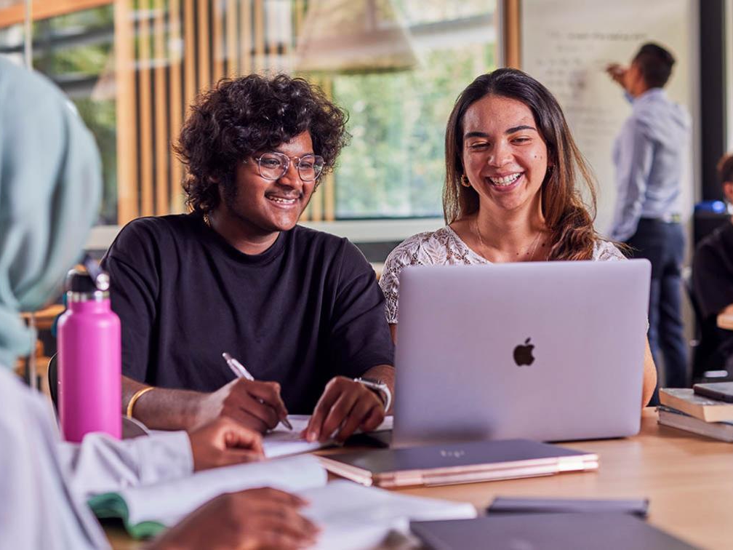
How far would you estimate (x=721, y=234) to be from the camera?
4275 mm

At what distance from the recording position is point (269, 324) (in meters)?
2.08

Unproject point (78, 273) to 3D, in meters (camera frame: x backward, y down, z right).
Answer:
(-1.31, 0.00, -0.37)

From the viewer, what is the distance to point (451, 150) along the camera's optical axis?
8.20ft

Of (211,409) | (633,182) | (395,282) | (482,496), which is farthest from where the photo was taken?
(633,182)

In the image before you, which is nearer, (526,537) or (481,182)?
(526,537)

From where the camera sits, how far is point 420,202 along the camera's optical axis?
555 cm

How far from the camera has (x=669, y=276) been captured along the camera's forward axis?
15.9 ft

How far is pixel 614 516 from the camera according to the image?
1.14m

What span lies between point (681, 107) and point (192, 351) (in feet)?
12.0

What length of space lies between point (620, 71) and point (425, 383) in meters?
4.11

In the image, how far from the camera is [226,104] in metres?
2.20

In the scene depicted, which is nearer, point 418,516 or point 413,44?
point 418,516

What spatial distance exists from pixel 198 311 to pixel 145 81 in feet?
11.6

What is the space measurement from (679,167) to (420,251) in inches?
115

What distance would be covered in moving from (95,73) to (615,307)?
171 inches

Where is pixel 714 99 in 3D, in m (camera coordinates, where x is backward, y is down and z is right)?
(-5.48, -0.95, 1.87)

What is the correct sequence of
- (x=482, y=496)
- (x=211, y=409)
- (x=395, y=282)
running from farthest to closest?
(x=395, y=282) → (x=211, y=409) → (x=482, y=496)

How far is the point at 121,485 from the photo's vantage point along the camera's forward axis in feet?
3.96

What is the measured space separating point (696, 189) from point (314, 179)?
3867mm

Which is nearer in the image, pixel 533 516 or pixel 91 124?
pixel 533 516

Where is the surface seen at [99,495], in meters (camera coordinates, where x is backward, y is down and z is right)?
(-1.17, 0.25, -0.31)

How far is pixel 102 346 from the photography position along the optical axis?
1274mm
